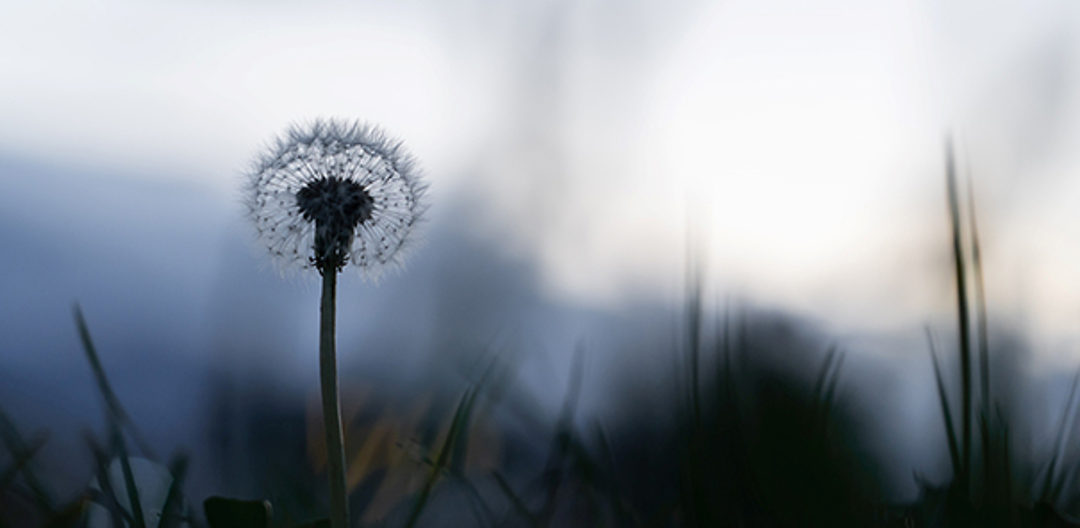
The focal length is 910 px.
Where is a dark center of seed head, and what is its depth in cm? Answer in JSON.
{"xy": [334, 216], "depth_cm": 22.3}
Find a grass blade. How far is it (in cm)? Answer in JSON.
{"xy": [945, 411], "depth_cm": 20.6}
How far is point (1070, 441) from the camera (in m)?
0.23
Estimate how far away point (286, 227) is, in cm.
24.9
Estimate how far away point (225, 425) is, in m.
0.29
